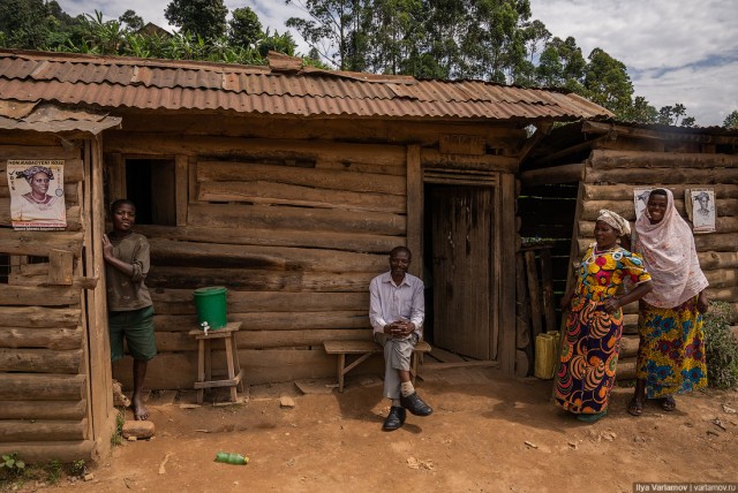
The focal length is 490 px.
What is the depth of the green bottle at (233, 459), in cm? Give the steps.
Edges: (215, 456), (249, 460)
Real size ≈ 26.4 cm
Apparent size = √((249 − 215)² + (460 − 456)²) = 34 px
Distance from the camera = focal length × real size / apparent size = 490 × 26.4 / 34 = 380.5 cm
